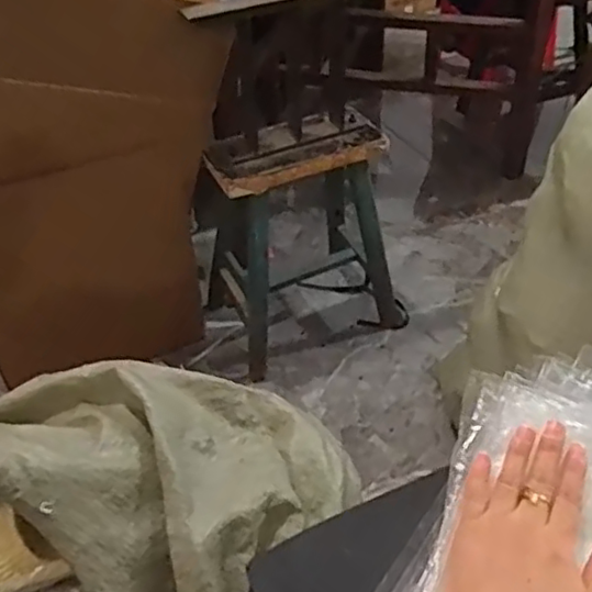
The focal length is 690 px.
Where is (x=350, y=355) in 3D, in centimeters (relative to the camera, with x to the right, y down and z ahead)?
(12.9, 13.7, 163.8)

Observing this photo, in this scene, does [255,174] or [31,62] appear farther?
[255,174]

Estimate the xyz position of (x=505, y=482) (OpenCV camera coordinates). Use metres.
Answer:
(0.137, 0.121, 0.462)

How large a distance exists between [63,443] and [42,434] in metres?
0.025

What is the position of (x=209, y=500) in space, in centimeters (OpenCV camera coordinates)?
(-8.9, 20.6, 71.9)

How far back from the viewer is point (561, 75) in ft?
7.822

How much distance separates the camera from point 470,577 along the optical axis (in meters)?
0.412

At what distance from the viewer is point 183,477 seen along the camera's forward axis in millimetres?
723

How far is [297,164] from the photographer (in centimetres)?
133.9

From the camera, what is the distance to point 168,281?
62.64 inches

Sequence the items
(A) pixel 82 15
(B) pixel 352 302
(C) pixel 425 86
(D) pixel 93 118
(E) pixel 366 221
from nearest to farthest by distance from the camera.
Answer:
(A) pixel 82 15
(D) pixel 93 118
(E) pixel 366 221
(B) pixel 352 302
(C) pixel 425 86

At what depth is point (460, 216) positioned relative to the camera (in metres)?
2.099

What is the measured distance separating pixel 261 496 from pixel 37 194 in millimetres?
842

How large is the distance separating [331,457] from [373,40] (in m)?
2.256

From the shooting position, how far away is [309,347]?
1673mm

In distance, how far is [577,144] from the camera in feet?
3.361

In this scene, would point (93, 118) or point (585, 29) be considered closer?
point (93, 118)

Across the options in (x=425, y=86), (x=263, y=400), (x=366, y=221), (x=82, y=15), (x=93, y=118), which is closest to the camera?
(x=263, y=400)

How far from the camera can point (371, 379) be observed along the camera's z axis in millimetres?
1567

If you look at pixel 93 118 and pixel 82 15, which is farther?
pixel 93 118

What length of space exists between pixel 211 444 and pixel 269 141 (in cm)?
77.7

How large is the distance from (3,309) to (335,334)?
752mm

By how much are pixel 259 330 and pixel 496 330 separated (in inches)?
22.28
